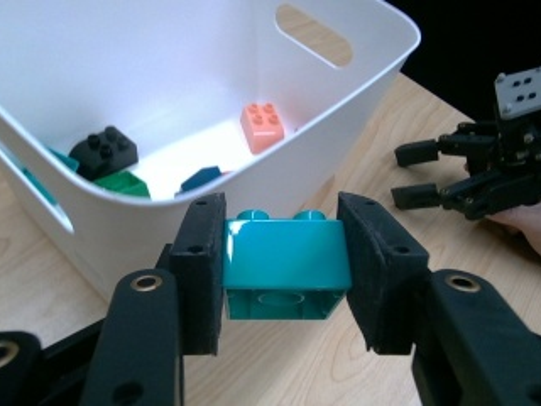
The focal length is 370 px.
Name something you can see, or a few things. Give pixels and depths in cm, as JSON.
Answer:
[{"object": "salmon brick", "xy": [264, 126], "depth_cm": 35.0}, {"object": "white bin", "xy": [141, 66], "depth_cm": 30.0}, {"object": "green brick", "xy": [122, 181], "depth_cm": 27.2}, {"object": "teal brick", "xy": [286, 266], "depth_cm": 9.2}, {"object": "black brick", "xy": [105, 151], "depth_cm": 27.6}]

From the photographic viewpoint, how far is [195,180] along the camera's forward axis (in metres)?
0.276

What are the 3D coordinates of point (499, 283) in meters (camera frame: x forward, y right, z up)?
(0.342, 0.205, -0.072)

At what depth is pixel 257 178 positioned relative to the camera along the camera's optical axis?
163mm

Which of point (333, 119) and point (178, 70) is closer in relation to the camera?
point (333, 119)

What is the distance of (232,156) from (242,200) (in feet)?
0.588

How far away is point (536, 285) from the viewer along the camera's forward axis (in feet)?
1.158

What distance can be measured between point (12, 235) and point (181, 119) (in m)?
0.175

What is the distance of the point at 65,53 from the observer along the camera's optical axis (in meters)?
0.239

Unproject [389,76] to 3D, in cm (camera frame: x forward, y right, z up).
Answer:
(23.0, 7.3, 7.7)

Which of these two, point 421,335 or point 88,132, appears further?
point 88,132

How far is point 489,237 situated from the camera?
14.73 inches

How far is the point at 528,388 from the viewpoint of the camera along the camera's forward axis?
5.0 centimetres

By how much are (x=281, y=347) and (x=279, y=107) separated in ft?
0.770

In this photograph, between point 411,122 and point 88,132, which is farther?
point 411,122

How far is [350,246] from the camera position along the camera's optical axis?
9.3 cm

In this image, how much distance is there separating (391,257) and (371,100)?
17.8cm

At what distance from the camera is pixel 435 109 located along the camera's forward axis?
1.618 ft
